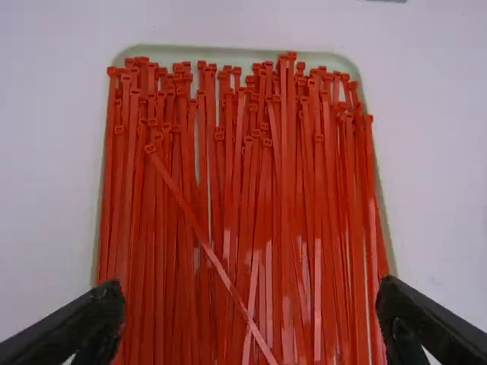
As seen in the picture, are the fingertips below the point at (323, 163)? Yes.
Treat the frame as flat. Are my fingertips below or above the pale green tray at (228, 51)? The fingertips appear below the pale green tray at (228, 51) in the frame.
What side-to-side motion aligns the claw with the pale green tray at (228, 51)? Approximately 2.4 cm to the left.
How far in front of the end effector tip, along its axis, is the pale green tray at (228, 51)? Roughly 28.3 cm.
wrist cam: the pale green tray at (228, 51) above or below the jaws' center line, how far Shift 6.2 cm up to line up.
